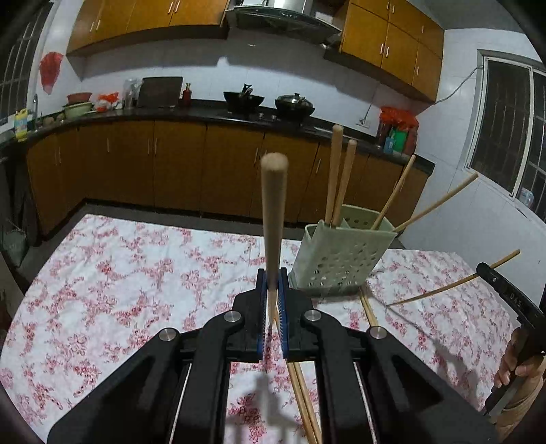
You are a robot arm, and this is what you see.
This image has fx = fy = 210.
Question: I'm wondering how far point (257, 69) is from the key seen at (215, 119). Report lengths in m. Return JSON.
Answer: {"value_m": null}

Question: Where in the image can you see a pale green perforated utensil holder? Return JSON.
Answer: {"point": [338, 260]}

